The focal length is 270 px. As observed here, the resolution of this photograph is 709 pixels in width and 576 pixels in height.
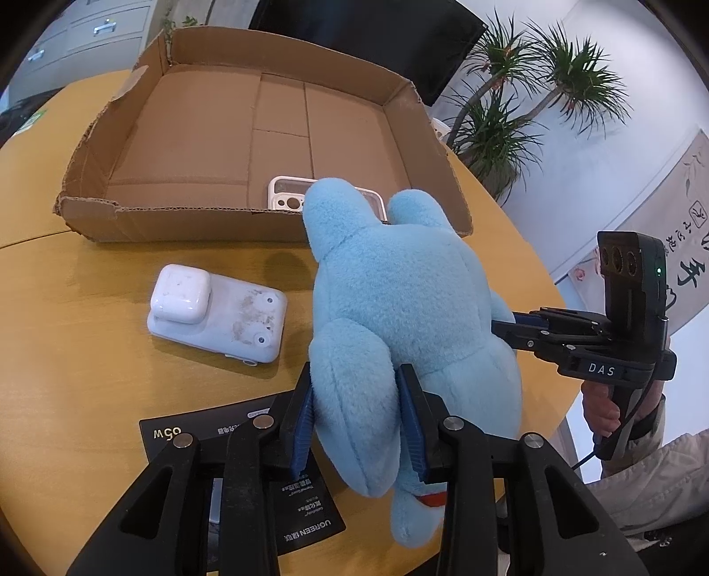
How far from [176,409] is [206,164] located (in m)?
0.258

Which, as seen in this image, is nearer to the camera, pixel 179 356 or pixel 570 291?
pixel 179 356

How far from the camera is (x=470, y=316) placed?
0.120 meters

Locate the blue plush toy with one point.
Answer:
[399,310]

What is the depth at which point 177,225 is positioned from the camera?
0.626 ft

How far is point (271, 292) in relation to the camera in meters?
0.218

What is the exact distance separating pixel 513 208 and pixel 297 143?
1824mm

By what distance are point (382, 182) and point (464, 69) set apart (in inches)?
58.67

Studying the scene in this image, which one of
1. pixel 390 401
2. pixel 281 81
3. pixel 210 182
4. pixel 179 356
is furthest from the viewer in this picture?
pixel 281 81

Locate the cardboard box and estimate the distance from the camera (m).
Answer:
(284, 133), 0.332 m

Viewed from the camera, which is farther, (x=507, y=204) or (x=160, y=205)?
(x=507, y=204)

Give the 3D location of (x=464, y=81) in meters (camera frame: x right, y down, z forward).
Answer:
(0.655, -1.261, 1.202)

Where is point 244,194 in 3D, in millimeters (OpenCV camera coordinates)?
(-123, -105, 271)

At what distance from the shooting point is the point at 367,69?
0.393 m

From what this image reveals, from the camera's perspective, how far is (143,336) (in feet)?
0.569

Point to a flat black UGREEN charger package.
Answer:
(306, 510)

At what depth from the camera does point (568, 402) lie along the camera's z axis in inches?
15.67

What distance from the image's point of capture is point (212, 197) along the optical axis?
9.95 inches

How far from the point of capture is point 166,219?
6.88 inches
